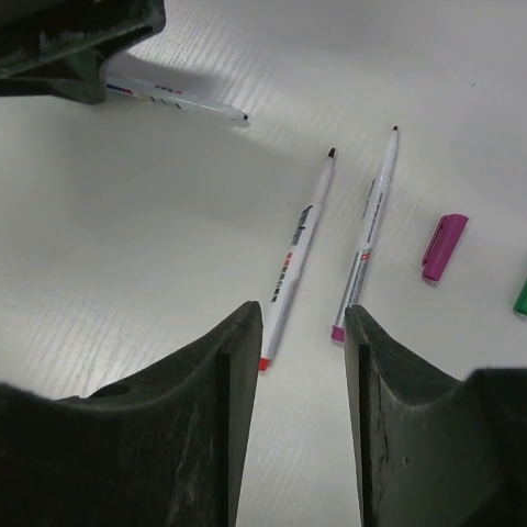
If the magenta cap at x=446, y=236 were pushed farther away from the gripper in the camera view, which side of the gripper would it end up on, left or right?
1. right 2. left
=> 1
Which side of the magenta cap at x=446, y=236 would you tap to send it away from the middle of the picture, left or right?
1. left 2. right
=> 1
